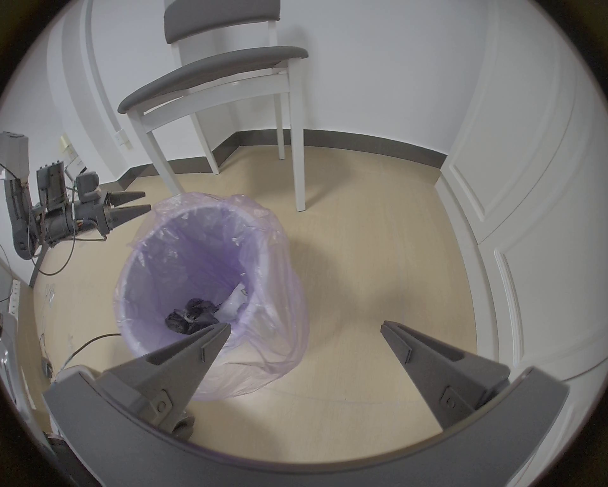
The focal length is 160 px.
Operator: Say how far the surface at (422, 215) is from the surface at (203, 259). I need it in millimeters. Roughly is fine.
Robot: Roughly 688 millimeters
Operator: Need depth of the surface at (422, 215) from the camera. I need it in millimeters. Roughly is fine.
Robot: Roughly 524 millimeters
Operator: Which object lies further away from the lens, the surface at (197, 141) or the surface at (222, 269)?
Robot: The surface at (197, 141)
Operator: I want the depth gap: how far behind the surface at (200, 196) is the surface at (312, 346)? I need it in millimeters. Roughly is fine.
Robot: Roughly 90 millimeters
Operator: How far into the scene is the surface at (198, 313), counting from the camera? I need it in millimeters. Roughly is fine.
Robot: Roughly 235 millimeters
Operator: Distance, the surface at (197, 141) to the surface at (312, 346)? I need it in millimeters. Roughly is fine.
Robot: Roughly 868 millimeters
